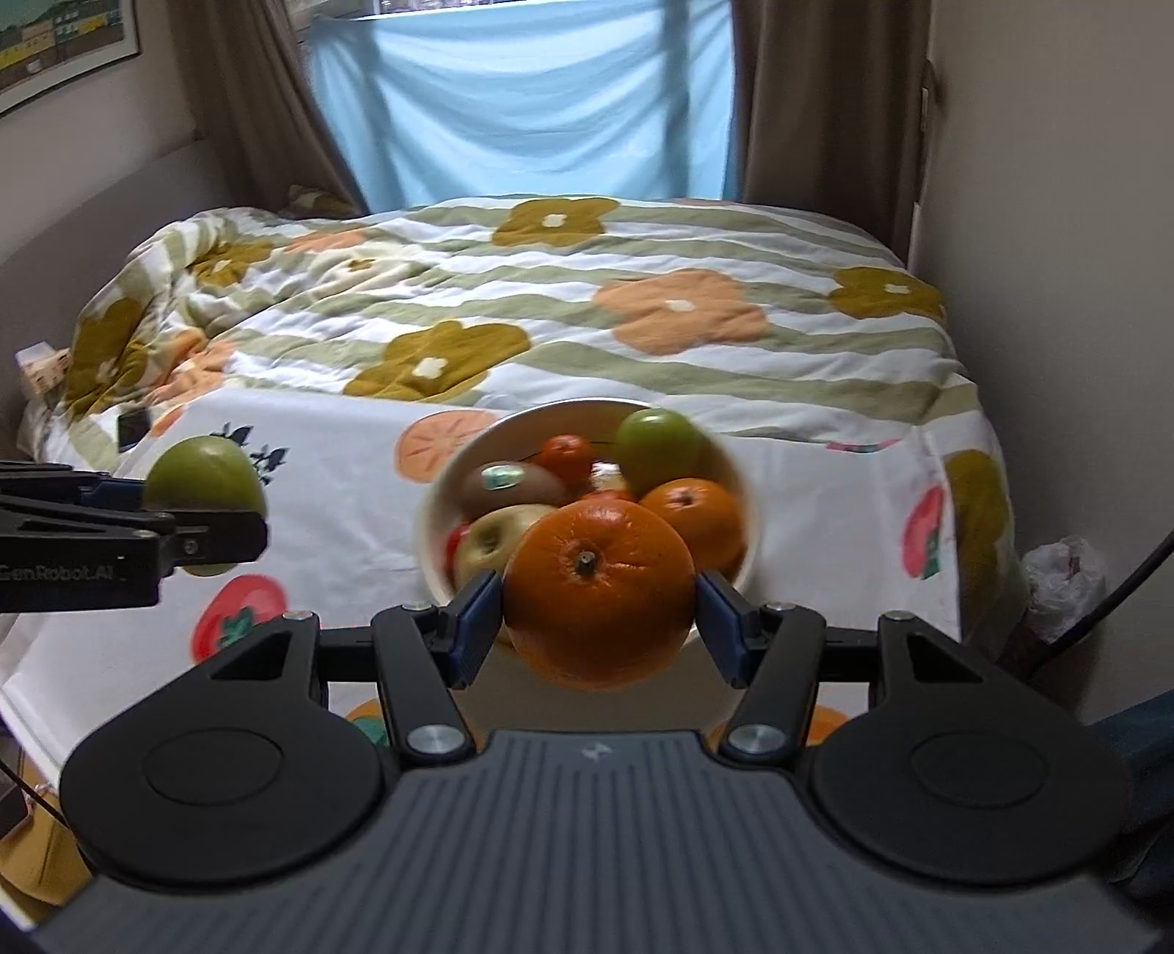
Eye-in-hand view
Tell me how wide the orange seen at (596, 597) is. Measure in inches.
1.8
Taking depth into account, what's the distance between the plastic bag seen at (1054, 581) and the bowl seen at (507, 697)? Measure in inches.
28.2
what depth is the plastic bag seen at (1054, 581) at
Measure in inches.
20.7
